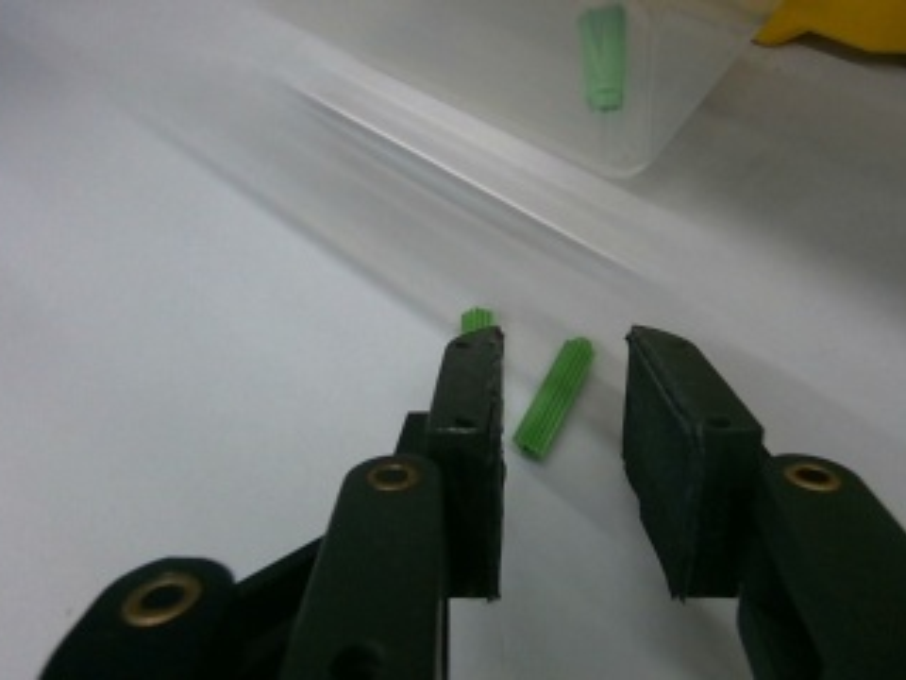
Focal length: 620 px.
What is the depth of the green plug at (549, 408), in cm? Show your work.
Real size ≈ 2.6 cm
Edges: (527, 453), (585, 337)
Size in pixels = √((585 - 527)² + (453 - 337)²) = 130 px
Depth = focal length × real size / size in pixels = 620 × 2.6 / 130 = 12.4 cm
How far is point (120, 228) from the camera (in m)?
0.161
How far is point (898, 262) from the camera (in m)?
0.124
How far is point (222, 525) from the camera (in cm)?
12.1
